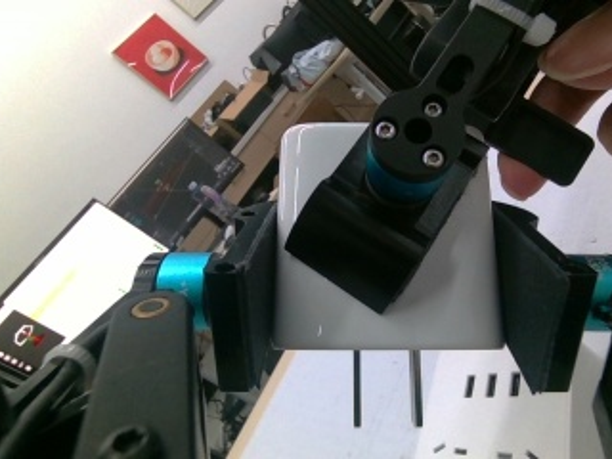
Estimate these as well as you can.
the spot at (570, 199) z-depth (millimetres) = 282
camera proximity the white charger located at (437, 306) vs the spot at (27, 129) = white charger located at (437, 306)
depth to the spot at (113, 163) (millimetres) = 2934
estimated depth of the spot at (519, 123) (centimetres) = 12.1
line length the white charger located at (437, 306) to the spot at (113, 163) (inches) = 125.0
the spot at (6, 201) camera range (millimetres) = 2710
